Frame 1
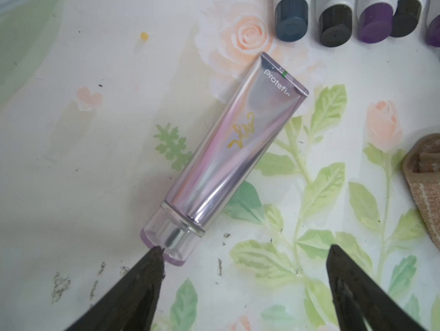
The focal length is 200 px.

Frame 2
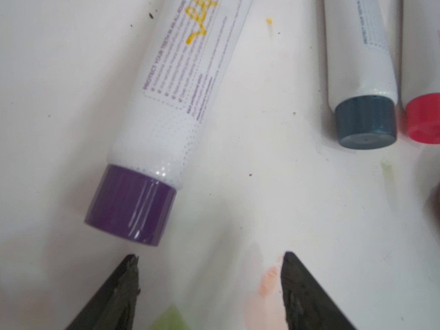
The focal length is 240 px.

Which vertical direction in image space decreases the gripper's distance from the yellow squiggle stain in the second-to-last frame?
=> Up
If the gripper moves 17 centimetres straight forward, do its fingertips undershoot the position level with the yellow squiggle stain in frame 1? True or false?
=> False
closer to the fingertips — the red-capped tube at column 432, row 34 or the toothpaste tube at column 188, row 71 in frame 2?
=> The toothpaste tube
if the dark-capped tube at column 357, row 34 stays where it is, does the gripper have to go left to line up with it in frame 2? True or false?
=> False
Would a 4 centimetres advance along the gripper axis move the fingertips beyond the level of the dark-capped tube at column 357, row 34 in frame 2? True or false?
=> False
